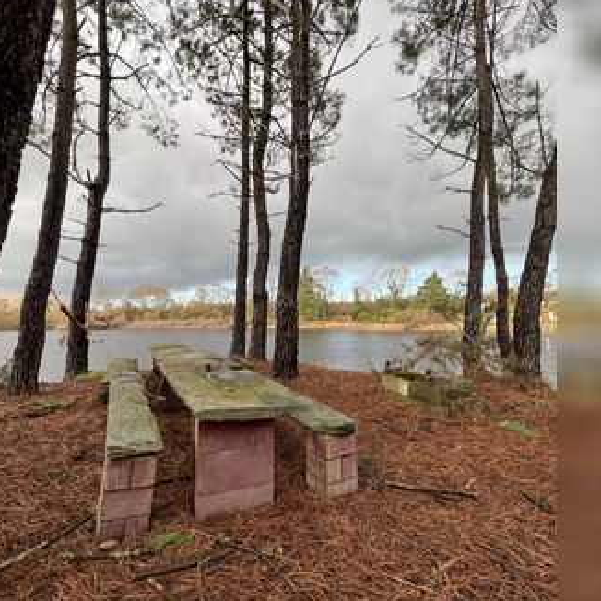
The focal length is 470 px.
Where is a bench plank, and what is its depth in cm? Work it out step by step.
Pixel: (129, 413)
Edge pixels: (120, 358), (135, 456)
Span in pixels = sqrt((135 - 120)**2 + (456 - 358)**2) = 99 px
Physical span ~ 73.1 cm
Depth = focal length * physical span / span in pixels = 470 * 73.1 / 99 = 347.0 cm
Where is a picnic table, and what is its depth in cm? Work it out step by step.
Pixel: (249, 432)
Edge pixels: (153, 367), (353, 491)
Span in pixels = sqrt((353 - 153)**2 + (491 - 367)**2) = 235 px
Physical span ~ 169.2 cm
Depth = focal length * physical span / span in pixels = 470 * 169.2 / 235 = 338.4 cm
